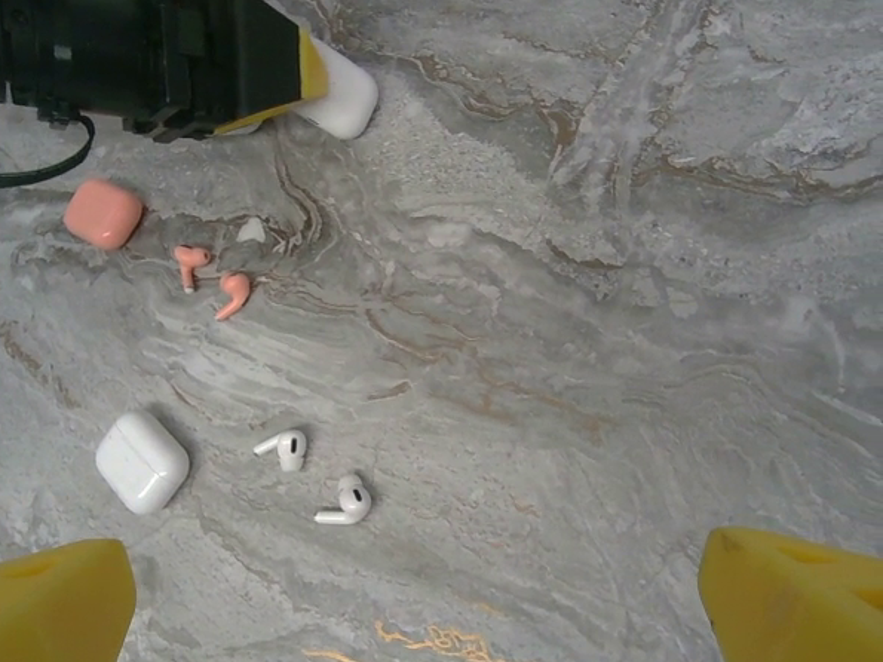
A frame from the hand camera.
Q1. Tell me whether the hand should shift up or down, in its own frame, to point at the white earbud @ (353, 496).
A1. Down

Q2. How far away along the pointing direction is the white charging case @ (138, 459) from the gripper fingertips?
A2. 19.8cm

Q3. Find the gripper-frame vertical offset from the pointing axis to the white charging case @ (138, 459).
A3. 12.8cm down

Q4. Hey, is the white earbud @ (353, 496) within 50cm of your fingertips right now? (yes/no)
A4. Yes

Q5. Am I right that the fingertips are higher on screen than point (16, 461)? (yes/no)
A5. No

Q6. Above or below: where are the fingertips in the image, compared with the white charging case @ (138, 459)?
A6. Below

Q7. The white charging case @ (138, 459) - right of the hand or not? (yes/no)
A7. No

